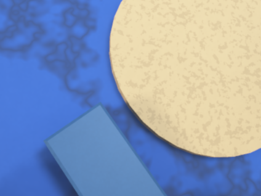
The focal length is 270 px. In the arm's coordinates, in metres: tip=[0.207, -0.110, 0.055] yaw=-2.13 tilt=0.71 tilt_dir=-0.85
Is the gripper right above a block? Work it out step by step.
Block: pixel (111, 174)
Going straight down, the gripper lands at: (117, 193)
Offset right in the image ≈ -0.001 m
Offset up in the image ≈ 0.006 m
Image right, in the arm's axes = (cos(yaw), sin(yaw)) = (cos(-2.13), sin(-2.13)) = (-0.531, -0.848)
Image up, in the arm's axes = (-sin(yaw), cos(yaw)) = (0.848, -0.531)
Move = offset right × image right + offset up × image up = -0.001 × (-0.531, -0.848) + 0.006 × (0.848, -0.531) = (0.006, -0.002) m
New position = tip + move = (0.207, -0.110) + (0.006, -0.002) = (0.213, -0.112) m
Length of the move = √(0.006² + (-0.002)²) = 0.006 m
Lined up (within 0.02 m)? 0.006 < 0.02, so yes
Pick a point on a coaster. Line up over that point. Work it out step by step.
Coaster: pixel (205, 61)
Going straight down, the gripper lands at: (117, 193)
Offset right in the image ≈ 0.043 m
Offset up in the image ≈ 0.052 m
Image right, in the arm's axes = (cos(yaw), sin(yaw)) = (cos(-2.13), sin(-2.13)) = (-0.531, -0.848)
Image up, in the arm's axes = (-sin(yaw), cos(yaw)) = (0.848, -0.531)
Move = offset right × image right + offset up × image up = 0.043 × (-0.531, -0.848) + 0.052 × (0.848, -0.531) = (0.021, -0.064) m
New position = tip + move = (0.207, -0.110) + (0.021, -0.064) = (0.228, -0.174) m
Length of the move = √(0.021² + (-0.064)²) = 0.067 m
Lined up already (within 0.02 m)? 0.067 ≥ 0.02, so no
